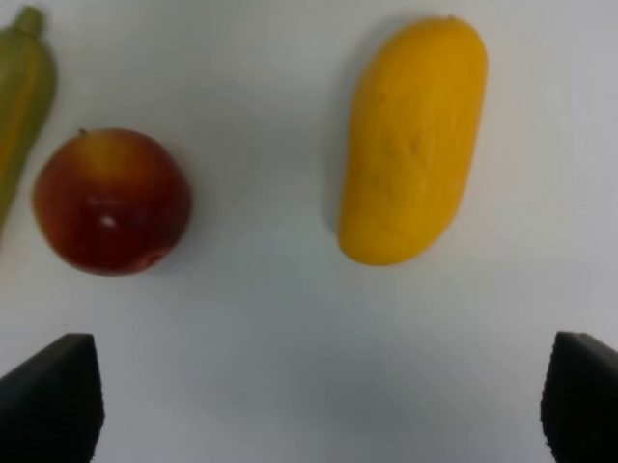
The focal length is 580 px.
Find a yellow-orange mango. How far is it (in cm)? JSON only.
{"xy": [412, 140], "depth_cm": 25.5}
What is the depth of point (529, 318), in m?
0.30
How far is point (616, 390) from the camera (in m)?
0.10
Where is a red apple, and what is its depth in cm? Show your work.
Position in the image: (113, 201)
Edge pixels: (52, 247), (170, 157)
Size in the image = √((170 − 52)² + (247 − 157)²) = 148 px
Real size ≈ 7.0 cm
Distance = focal length × real size ÷ size in the image = 580 × 7.0 ÷ 148 = 27.4 cm
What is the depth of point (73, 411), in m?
0.11
